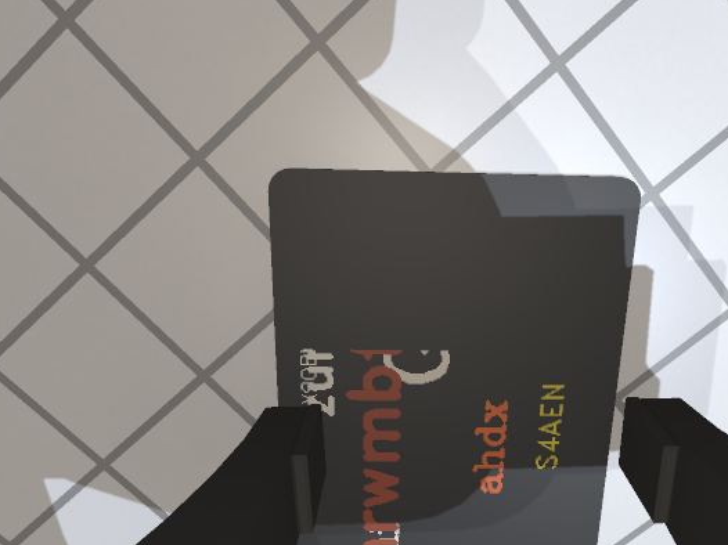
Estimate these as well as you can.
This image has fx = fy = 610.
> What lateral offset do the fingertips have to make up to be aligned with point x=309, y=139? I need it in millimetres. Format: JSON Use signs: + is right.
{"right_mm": -24}
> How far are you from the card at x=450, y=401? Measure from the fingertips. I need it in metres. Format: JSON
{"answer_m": 0.006}
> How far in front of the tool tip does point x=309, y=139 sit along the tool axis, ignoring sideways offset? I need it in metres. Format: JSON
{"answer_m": 0.005}
